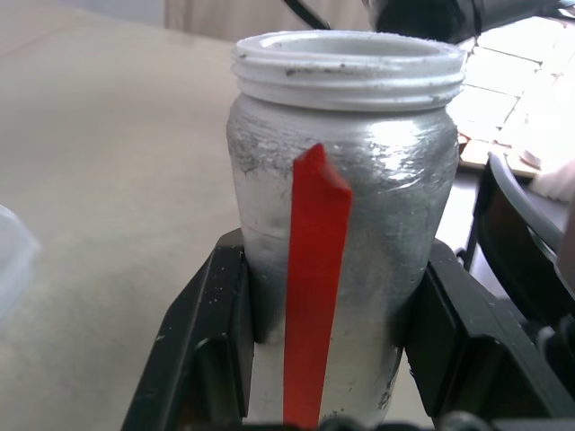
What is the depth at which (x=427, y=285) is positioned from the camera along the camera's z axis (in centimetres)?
7.0

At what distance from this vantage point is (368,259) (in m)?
0.06

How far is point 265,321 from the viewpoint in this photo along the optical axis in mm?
76

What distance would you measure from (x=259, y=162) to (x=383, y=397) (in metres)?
0.07

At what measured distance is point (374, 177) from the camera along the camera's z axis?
57mm

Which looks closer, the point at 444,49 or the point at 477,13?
the point at 444,49

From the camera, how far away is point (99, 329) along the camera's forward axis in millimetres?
185

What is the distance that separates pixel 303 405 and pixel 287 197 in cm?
4.9

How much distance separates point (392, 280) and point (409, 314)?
1.5 centimetres

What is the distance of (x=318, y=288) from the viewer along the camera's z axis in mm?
62

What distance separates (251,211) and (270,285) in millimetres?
16

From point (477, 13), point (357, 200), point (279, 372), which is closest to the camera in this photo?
point (357, 200)

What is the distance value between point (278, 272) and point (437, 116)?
0.04m

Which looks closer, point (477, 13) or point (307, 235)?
point (307, 235)

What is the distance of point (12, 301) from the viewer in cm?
18.7

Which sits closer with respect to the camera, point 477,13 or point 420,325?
point 420,325

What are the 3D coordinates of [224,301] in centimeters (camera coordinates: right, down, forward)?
(-1.2, 1.5, 6.4)

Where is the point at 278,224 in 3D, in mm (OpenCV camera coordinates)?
(-2, 1, 63)

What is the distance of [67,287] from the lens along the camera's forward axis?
0.656ft

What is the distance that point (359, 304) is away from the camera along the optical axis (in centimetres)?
6.6

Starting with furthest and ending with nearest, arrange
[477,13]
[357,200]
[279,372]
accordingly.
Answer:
[477,13] > [279,372] > [357,200]

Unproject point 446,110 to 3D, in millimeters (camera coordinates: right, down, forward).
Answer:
(28, -19, 62)

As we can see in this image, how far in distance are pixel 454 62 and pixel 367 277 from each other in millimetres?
38
